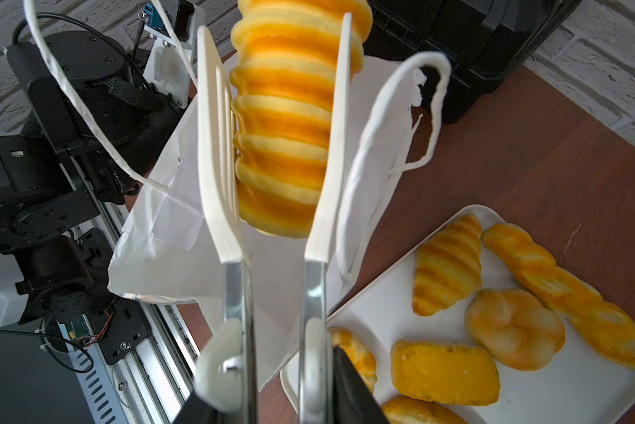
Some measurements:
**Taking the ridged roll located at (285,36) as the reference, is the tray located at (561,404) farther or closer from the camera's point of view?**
Farther

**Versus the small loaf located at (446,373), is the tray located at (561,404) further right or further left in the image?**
Right

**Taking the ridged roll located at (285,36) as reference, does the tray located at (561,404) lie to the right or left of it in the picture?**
Right

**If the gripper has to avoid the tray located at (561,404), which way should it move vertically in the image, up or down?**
Up

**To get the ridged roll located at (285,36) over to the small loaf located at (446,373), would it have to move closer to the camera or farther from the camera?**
Farther

